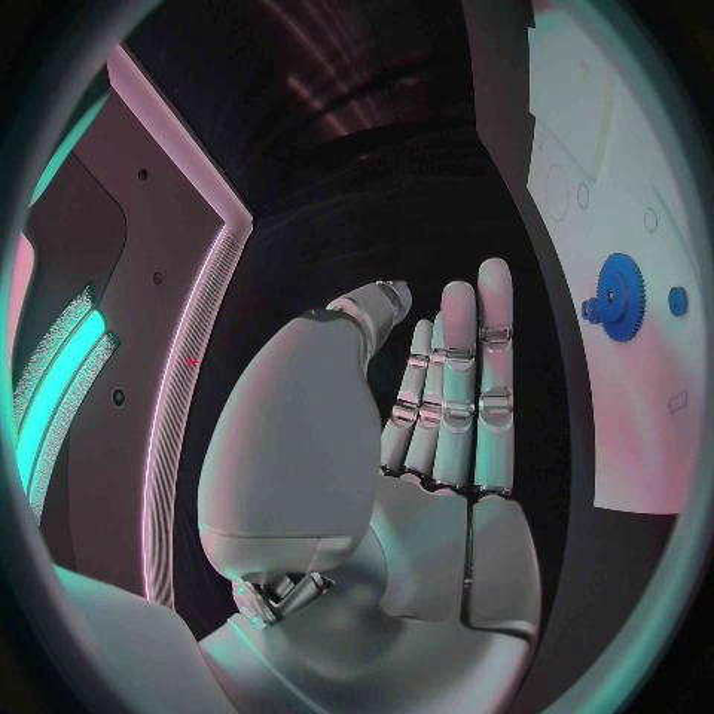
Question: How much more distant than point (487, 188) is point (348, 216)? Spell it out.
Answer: Two hundred sixty-four millimetres.

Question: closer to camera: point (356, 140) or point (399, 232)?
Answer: Point (399, 232).

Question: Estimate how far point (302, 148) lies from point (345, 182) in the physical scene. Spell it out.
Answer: Four hundred forty-two millimetres.

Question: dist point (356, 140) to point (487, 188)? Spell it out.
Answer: Eight hundred sixty-one millimetres.

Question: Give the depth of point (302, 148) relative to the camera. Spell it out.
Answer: One thousand one hundred twenty millimetres.

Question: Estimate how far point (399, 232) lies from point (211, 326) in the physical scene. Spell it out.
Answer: One thousand three hundred seventy-three millimetres.

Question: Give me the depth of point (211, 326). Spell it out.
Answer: One thousand two hundred sixty-two millimetres.

